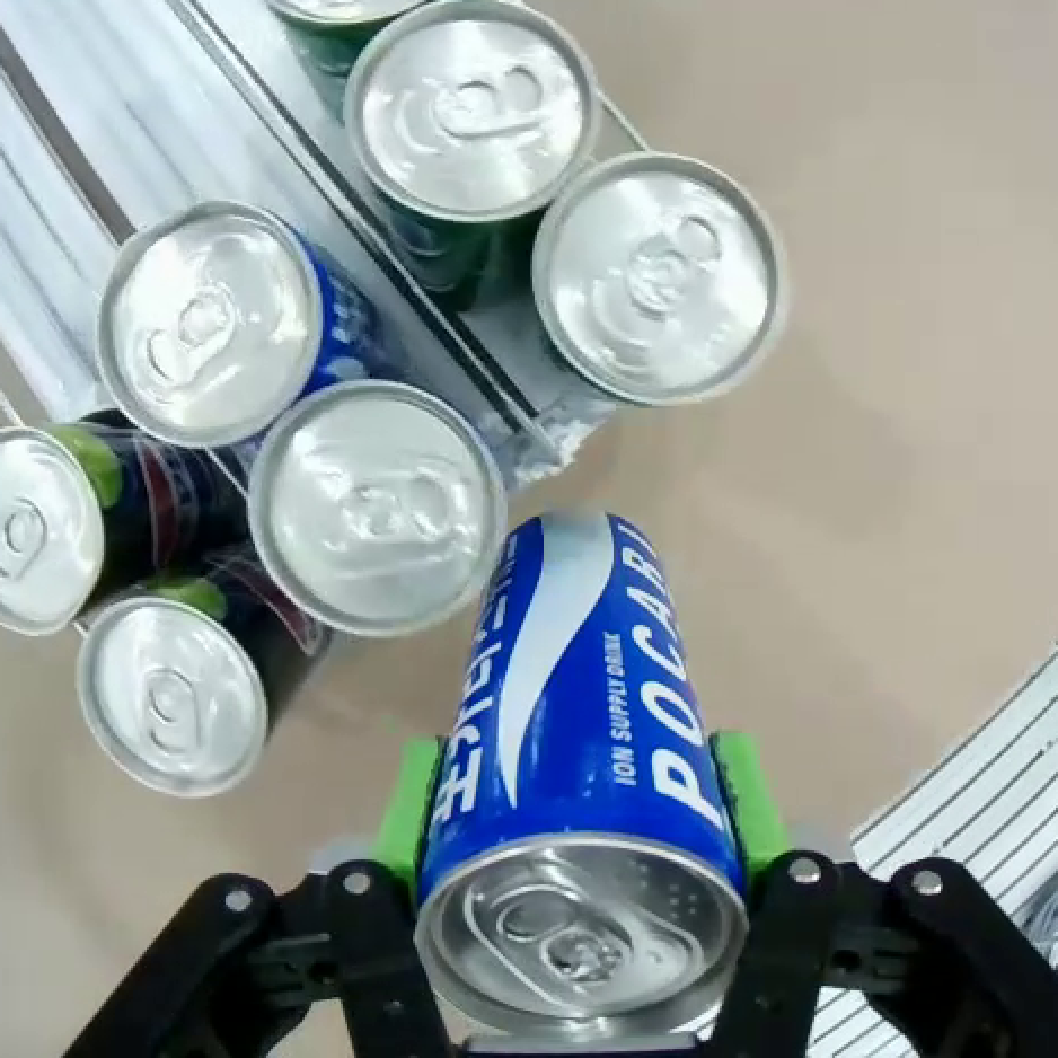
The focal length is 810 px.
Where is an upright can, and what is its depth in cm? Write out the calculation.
Location: (380, 506)
Edges: (296, 409), (457, 609)
Size in pixels = sqrt((457 - 296)^2 + (609 - 409)^2) = 257 px
Physical size ≈ 5.2 cm
Distance from the camera = focal length * physical size / size in pixels = 810 * 5.2 / 257 = 16.4 cm
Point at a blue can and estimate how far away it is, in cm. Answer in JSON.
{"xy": [576, 723], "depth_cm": 12.0}
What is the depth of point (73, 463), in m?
0.17
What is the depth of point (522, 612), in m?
0.16
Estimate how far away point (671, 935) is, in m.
0.10
